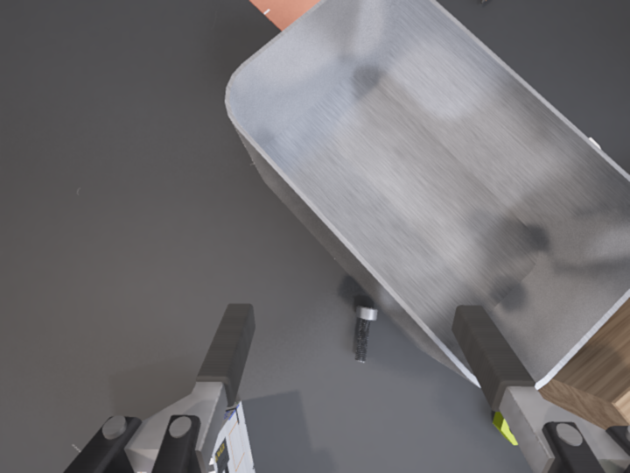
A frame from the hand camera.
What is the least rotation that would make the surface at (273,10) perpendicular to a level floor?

90°.

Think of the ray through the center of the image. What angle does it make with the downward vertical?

9°.

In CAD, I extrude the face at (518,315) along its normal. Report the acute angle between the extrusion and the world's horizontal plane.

0°.

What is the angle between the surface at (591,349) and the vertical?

0°.

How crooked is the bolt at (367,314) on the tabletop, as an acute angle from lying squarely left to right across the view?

81°.

